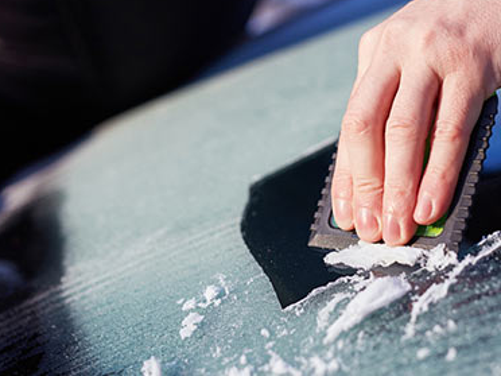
Edge to edge, the ice scraper near 438,228 spans 0.105 meters.
In this image, the depth of the ice scraper near 438,228 is roughly 0.562 meters.
